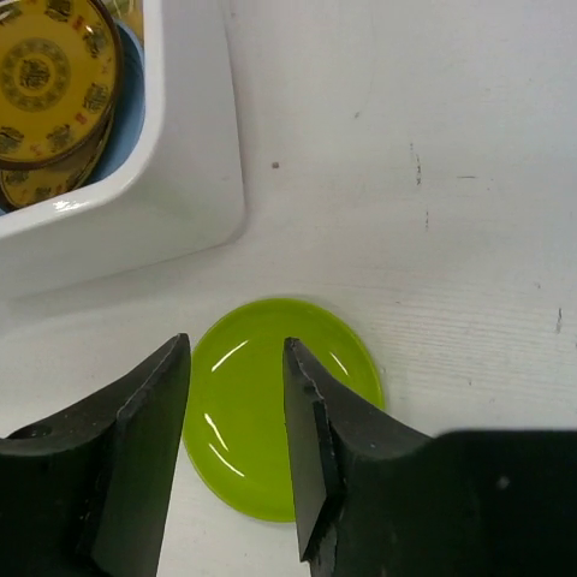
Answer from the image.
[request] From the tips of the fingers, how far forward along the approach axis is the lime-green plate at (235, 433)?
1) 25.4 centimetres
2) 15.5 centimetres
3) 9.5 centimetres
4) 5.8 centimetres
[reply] 4) 5.8 centimetres
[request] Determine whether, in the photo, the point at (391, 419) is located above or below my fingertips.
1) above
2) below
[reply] 2) below
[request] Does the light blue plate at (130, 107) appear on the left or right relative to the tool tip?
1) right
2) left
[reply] 2) left
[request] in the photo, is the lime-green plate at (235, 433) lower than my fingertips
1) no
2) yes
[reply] 2) yes
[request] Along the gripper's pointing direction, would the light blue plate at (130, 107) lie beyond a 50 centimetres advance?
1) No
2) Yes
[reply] 1) No
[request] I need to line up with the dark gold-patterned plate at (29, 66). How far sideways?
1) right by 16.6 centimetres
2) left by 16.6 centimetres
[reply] 2) left by 16.6 centimetres
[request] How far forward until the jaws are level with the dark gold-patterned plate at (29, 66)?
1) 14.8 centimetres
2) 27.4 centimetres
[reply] 2) 27.4 centimetres
